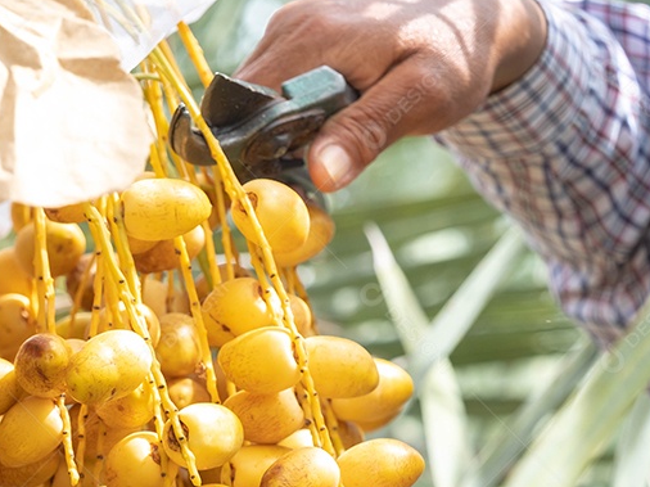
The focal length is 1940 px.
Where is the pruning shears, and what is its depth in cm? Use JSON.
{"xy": [263, 123], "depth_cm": 66.7}
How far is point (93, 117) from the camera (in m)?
0.519
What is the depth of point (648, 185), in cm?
93.7
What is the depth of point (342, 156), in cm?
68.2
